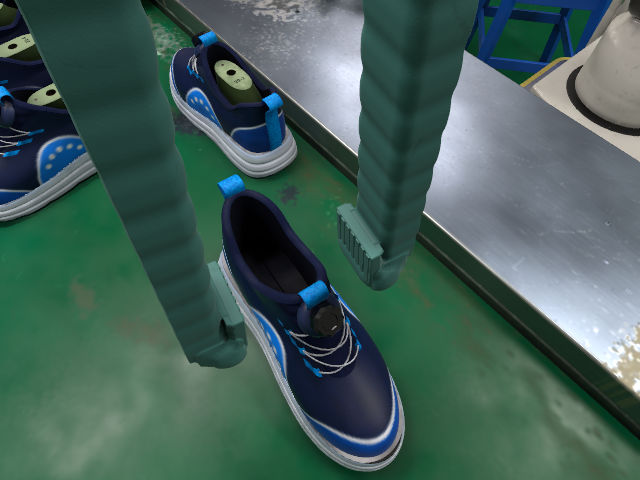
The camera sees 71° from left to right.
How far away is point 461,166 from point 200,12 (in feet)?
1.296

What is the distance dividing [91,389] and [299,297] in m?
0.213

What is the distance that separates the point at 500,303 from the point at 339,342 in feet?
0.592

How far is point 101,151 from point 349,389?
0.258m

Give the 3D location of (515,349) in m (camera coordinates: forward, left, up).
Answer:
(0.400, -0.174, -0.097)

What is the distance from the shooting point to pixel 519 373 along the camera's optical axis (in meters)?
0.389

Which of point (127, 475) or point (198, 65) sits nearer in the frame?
point (127, 475)

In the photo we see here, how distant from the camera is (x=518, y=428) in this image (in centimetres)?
36.6

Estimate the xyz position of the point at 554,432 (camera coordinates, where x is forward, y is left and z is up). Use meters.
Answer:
(0.365, -0.190, -0.156)

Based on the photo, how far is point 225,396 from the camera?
1.234ft

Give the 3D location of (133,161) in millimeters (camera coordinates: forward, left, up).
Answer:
(112, 47, 20)

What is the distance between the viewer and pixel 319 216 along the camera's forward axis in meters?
0.471

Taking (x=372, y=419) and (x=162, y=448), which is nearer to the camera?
(x=372, y=419)

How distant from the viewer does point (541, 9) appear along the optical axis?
1.880 m

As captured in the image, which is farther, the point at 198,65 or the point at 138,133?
the point at 198,65

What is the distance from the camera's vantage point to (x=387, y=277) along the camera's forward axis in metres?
0.257

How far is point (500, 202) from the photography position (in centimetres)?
43.6

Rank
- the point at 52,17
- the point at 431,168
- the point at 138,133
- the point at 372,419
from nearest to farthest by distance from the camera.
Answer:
the point at 52,17, the point at 138,133, the point at 431,168, the point at 372,419

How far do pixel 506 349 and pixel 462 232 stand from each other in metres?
0.111

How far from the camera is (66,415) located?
0.367 metres

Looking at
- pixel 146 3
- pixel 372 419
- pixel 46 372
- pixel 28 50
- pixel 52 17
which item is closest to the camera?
pixel 52 17

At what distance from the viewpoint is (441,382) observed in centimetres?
38.4

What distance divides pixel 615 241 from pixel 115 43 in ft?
1.490
